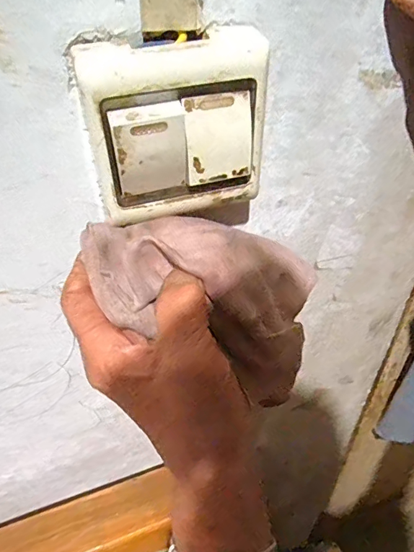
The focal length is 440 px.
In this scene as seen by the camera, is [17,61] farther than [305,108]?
No

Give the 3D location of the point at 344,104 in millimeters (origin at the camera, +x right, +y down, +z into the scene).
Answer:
(80, -100, 259)

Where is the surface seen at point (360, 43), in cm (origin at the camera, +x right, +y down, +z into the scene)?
(8.2, -12.5, 23.8)

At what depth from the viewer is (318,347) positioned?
0.427 m

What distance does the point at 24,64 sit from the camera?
7.71 inches

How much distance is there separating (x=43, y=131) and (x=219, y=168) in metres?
0.087

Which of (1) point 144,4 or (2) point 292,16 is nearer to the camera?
(1) point 144,4

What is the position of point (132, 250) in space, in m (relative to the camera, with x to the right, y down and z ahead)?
(-0.036, -0.012, 0.211)

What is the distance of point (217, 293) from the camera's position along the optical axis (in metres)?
0.215

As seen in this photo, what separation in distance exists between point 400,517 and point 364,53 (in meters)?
1.154

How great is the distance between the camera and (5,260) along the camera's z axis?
0.850 ft

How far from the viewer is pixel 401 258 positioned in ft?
1.231

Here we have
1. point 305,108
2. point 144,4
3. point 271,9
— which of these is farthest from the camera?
point 305,108

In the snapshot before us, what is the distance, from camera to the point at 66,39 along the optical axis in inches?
7.65

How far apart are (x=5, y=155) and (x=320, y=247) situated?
8.68 inches

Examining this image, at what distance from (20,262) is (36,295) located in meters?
0.027

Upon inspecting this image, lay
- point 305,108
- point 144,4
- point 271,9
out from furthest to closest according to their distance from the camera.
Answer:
point 305,108 > point 271,9 > point 144,4

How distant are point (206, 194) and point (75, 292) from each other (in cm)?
8.6

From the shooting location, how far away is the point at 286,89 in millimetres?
243

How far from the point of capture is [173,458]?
0.675 feet

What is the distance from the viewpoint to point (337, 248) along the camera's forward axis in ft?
1.119

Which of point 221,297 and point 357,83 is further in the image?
point 357,83

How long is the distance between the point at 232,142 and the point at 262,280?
0.236ft
